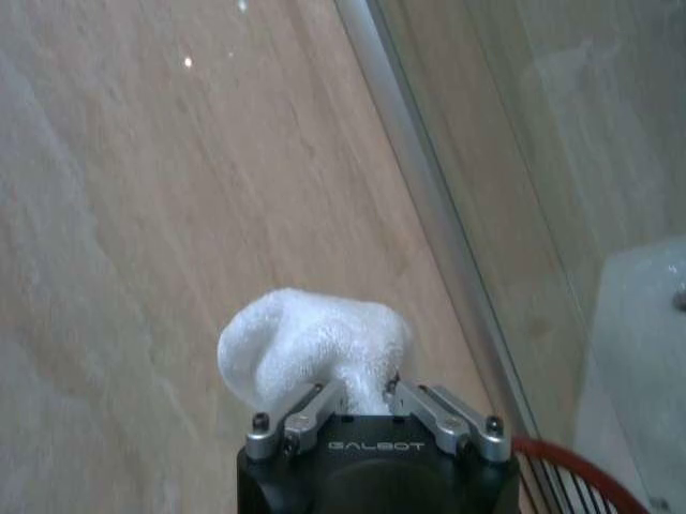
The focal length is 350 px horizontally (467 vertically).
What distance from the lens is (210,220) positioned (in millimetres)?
295

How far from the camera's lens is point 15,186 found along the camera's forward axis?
0.713ft

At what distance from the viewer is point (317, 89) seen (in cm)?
40.5

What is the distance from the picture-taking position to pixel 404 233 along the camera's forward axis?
18.01 inches

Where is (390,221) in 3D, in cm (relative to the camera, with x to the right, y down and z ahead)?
(5.2, -3.5, 44.5)

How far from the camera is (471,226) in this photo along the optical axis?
18.41 inches

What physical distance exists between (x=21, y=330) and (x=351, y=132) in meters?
0.332

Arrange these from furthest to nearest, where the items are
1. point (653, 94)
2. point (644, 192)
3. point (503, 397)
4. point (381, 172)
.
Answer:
point (644, 192) > point (653, 94) > point (503, 397) > point (381, 172)

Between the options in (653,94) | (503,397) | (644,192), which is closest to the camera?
(503,397)

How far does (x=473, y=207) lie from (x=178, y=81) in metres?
0.351

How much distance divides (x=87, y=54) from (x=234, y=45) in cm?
12.5

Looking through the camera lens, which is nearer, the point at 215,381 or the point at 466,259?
the point at 215,381

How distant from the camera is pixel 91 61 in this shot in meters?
0.258

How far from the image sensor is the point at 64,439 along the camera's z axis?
21.1cm

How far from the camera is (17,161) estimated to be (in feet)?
0.723

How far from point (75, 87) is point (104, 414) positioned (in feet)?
0.571

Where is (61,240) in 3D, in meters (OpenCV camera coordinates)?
(-0.190, -0.009, 0.227)

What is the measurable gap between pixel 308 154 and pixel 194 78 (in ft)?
0.397

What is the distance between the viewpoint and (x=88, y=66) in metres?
0.256

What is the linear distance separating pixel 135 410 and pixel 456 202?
399 millimetres

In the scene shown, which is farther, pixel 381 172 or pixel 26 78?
pixel 381 172

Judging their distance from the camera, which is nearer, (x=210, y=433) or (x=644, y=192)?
(x=210, y=433)

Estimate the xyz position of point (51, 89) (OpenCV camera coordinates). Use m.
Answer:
(-0.206, -0.087, 0.239)
